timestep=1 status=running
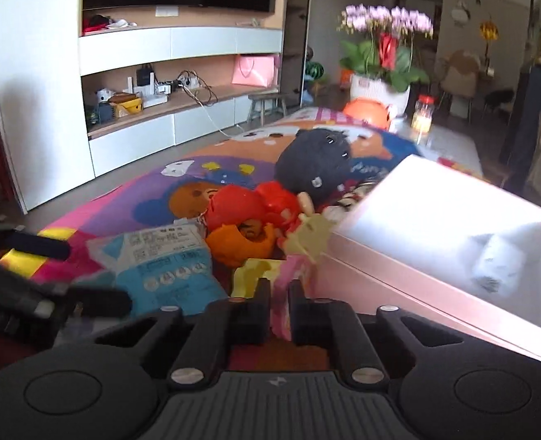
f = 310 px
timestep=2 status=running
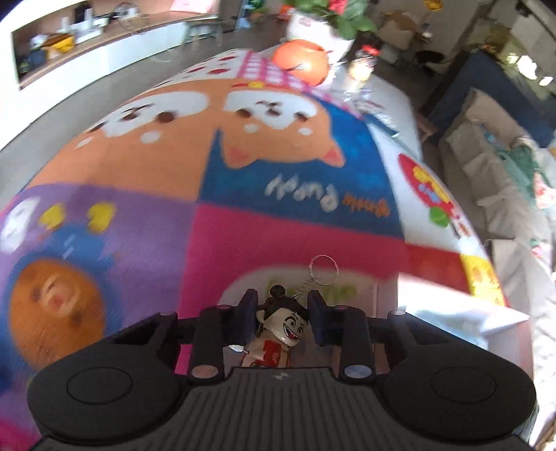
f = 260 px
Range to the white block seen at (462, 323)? 151mm.
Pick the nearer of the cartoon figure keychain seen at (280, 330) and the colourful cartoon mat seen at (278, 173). The cartoon figure keychain.
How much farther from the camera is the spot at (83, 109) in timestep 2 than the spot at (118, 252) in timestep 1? 718mm.
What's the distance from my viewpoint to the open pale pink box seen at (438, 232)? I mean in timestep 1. 284mm.
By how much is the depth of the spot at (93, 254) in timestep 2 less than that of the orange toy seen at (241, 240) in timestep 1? 76mm.
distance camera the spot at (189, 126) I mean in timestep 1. 1845mm.
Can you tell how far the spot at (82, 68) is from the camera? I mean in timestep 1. 1155mm.
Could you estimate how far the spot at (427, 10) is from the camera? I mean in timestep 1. 4124mm.
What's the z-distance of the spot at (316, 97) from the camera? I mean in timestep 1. 3200mm.
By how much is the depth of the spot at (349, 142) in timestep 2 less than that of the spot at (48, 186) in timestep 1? 970mm.
